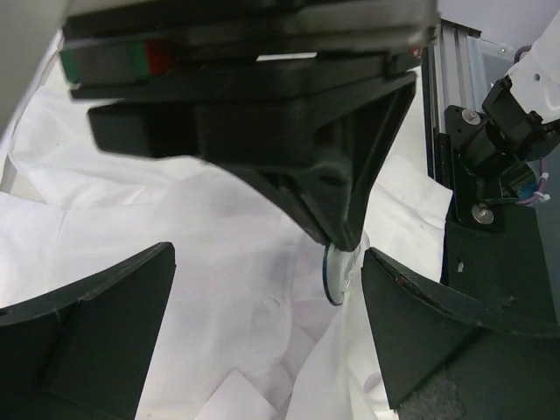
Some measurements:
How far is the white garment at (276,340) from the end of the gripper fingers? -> Right now, the white garment at (276,340) is 163 mm from the gripper tips.
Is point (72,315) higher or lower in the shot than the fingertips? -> Point (72,315) is lower in the shot.
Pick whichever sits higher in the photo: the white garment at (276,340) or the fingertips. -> The fingertips are higher in the photo.
